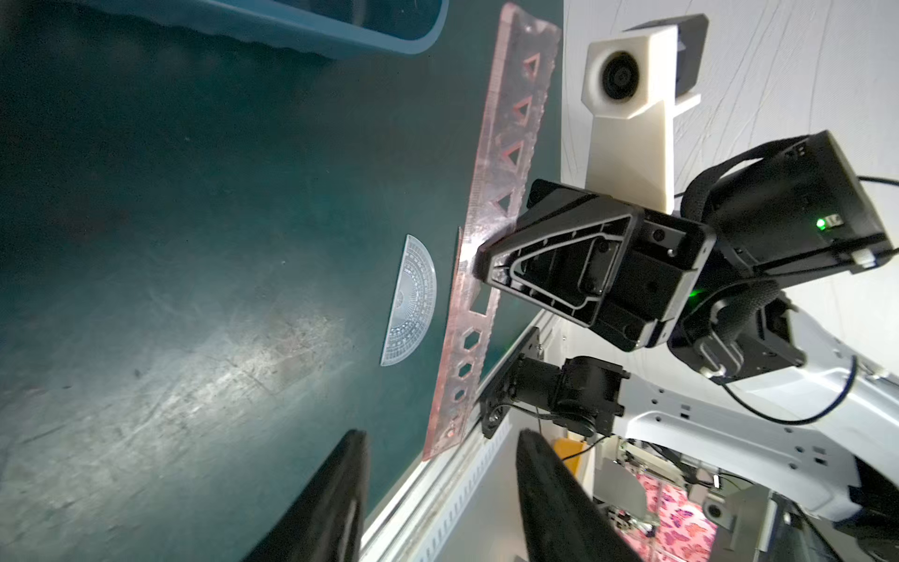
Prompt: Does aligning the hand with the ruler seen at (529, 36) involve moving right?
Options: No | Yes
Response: Yes

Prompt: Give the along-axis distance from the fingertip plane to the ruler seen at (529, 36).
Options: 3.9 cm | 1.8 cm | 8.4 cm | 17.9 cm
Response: 8.4 cm

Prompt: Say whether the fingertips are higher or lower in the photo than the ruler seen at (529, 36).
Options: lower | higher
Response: lower

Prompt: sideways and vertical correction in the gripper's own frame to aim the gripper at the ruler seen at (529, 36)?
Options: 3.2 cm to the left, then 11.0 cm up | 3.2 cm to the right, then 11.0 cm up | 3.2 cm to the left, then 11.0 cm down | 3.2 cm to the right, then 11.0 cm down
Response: 3.2 cm to the right, then 11.0 cm up

